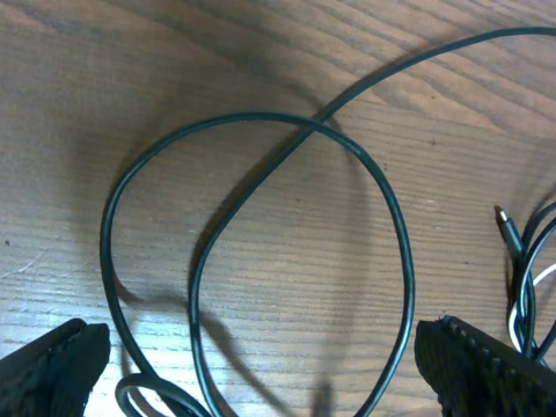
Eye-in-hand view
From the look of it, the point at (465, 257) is 24 cm from the camera.
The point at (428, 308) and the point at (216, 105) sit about 17 cm from each other.
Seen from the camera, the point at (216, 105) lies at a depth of 19 cm.
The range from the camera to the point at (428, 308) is 23 cm.
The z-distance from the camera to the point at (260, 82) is 20 cm.
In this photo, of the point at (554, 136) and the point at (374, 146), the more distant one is the point at (554, 136).
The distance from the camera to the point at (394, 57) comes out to 22 cm.
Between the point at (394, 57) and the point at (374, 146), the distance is 6 cm.
